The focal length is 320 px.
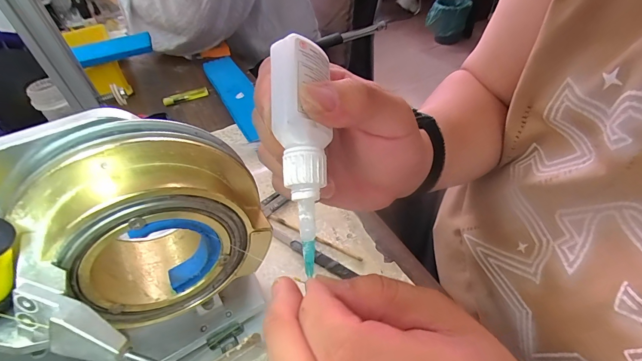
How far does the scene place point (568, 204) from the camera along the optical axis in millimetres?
246

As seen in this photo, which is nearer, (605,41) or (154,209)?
(154,209)

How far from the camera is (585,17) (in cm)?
20.6

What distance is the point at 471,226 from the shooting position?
1.166 feet

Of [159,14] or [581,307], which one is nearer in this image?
[581,307]

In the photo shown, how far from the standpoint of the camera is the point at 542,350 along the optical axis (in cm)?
24.7

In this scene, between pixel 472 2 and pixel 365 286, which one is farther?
pixel 472 2

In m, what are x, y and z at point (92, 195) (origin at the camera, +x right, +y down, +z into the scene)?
(-0.101, 0.007, 0.142)

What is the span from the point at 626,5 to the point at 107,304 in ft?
1.08

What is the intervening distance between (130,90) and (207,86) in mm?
137

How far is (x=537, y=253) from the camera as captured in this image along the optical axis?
264mm

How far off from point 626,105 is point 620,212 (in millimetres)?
73

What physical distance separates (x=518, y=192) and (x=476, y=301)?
0.411 ft

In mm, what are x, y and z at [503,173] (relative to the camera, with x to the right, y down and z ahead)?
(183, -7, 321)

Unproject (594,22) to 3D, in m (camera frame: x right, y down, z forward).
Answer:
(0.173, -0.100, 0.203)

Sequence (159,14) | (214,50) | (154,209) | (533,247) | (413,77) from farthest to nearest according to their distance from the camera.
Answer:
(413,77), (214,50), (159,14), (533,247), (154,209)

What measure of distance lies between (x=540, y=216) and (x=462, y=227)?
105mm

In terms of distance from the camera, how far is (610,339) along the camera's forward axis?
0.20 metres

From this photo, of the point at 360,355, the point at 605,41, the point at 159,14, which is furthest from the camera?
the point at 159,14

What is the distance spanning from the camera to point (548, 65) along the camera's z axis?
0.24 m

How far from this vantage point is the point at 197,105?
55.0cm

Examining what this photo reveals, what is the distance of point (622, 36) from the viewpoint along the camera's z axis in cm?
19.5

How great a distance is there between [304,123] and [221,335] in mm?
190
